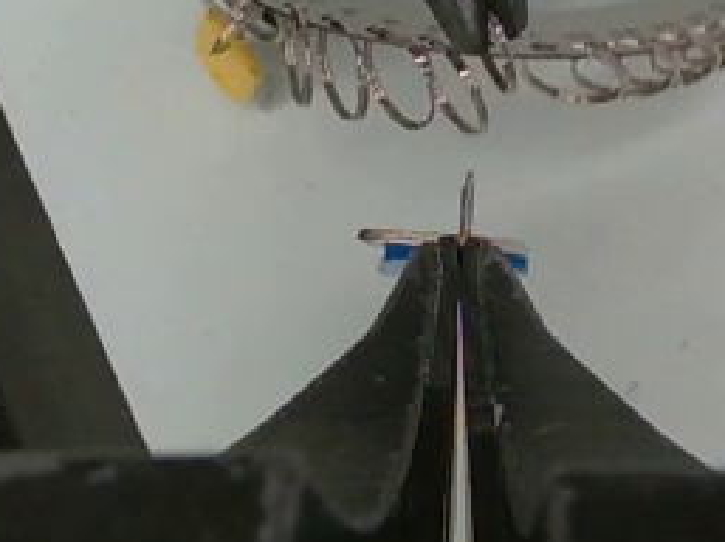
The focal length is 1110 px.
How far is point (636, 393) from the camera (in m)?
0.331
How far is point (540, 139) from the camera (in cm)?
34.0
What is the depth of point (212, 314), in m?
0.319
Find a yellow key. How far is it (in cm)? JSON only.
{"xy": [227, 55], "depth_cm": 32.3}
